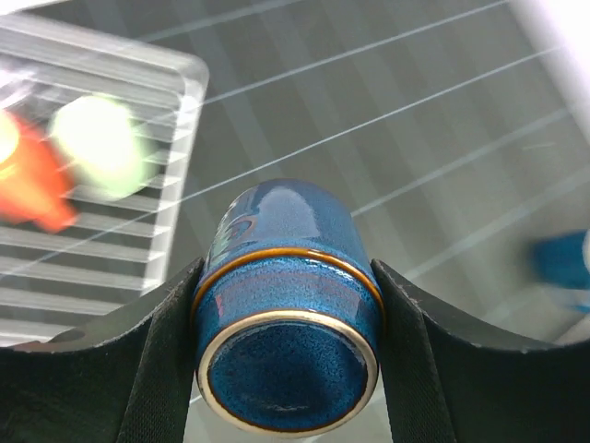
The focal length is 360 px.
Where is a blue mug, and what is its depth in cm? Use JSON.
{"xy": [288, 311], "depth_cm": 9.1}
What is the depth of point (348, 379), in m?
0.101
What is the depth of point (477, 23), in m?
0.597
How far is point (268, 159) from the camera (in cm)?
47.5
